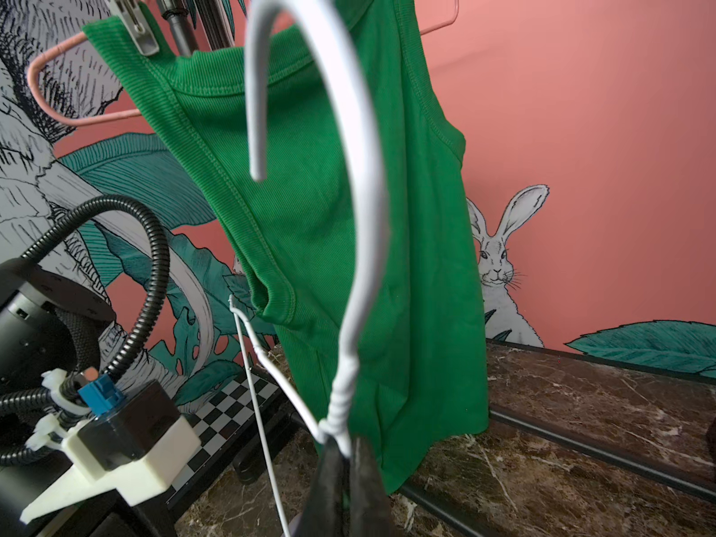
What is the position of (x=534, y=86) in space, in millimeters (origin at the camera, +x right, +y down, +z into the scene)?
(255, -246, 458)

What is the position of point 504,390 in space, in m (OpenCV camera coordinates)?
(0.245, 0.192, 0.517)

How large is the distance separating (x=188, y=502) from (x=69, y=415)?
440 mm

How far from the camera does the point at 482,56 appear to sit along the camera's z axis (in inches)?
18.70

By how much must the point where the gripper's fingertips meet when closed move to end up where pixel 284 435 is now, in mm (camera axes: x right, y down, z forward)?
(-126, 223, 427)

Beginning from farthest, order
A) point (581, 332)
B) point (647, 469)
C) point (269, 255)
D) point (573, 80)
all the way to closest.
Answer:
point (581, 332)
point (573, 80)
point (647, 469)
point (269, 255)

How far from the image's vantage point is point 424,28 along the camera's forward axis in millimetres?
482

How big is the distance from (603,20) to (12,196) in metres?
0.845

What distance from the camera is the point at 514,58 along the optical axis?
457mm

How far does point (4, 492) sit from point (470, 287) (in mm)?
434

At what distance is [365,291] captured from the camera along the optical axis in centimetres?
6.9

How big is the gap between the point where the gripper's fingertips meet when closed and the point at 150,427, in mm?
113

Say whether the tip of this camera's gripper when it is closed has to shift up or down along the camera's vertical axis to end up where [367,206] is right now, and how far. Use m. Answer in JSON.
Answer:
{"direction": "up", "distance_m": 0.064}

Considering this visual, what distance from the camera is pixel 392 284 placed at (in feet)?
1.096

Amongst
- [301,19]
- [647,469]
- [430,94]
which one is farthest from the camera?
[647,469]

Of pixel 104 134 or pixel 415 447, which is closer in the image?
pixel 415 447

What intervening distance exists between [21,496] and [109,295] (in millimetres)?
470

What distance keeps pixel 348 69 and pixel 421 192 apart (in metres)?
0.310

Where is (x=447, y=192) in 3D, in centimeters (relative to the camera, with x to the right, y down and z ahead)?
(10.3, -8.2, 36.0)

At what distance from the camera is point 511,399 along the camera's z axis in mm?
499

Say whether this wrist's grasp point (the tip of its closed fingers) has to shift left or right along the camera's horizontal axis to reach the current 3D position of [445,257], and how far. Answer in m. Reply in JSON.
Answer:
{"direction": "right", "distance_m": 0.114}

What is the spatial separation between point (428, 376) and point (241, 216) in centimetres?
32.1

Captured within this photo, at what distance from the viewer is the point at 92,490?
13.7 cm

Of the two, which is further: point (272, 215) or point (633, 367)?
point (633, 367)

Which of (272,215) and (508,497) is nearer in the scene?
(272,215)

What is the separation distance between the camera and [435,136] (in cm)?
34.3

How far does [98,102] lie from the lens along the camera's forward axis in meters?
0.505
